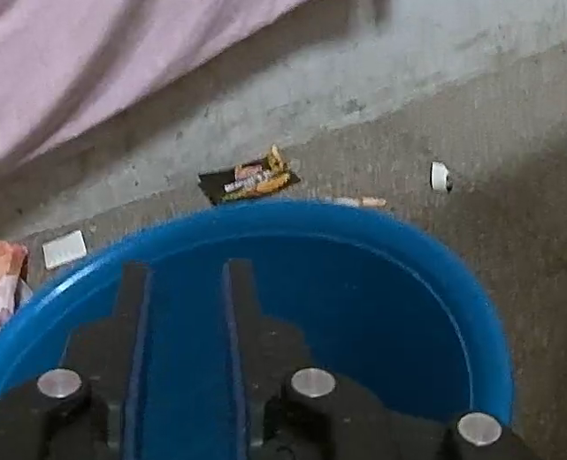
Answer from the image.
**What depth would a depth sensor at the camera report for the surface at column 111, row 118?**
1.121 m

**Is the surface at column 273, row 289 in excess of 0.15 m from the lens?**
yep

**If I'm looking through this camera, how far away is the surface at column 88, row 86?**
0.984 m

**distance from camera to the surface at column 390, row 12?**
1.212 m

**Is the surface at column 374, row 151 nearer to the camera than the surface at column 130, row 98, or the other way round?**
the surface at column 130, row 98

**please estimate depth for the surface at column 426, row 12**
1.244 m

